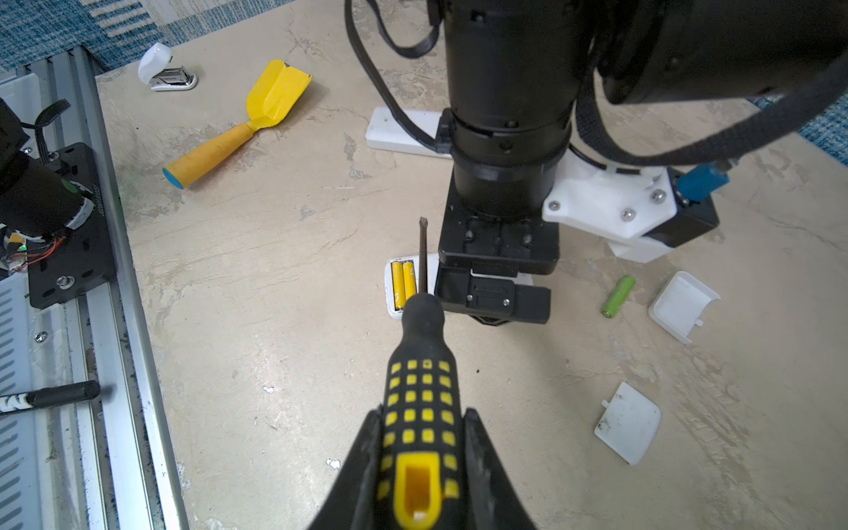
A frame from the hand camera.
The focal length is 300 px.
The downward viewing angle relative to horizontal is 66 degrees.
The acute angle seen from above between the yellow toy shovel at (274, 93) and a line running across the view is 59 degrees.
